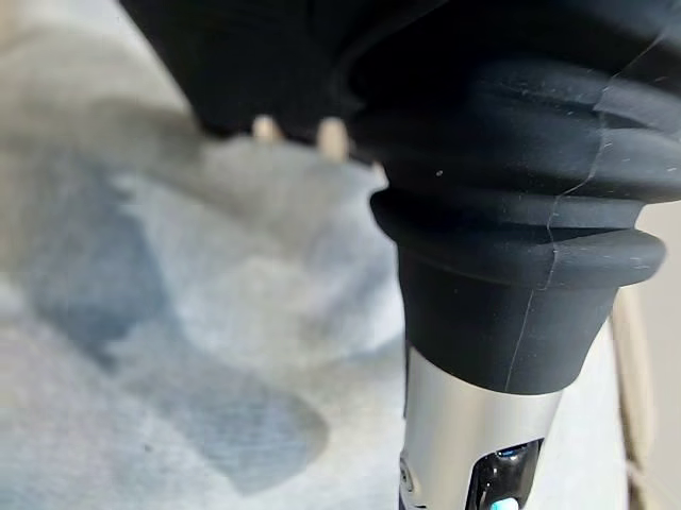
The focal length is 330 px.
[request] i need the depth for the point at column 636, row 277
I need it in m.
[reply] 0.063 m.
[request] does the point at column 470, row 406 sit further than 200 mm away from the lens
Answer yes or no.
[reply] No.
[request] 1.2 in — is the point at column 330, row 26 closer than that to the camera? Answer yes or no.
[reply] No.
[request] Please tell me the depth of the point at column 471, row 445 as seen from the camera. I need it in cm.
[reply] 8.4 cm.
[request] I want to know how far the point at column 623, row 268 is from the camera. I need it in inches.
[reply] 2.4 in.
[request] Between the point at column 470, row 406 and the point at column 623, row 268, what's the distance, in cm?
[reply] 4.4 cm.
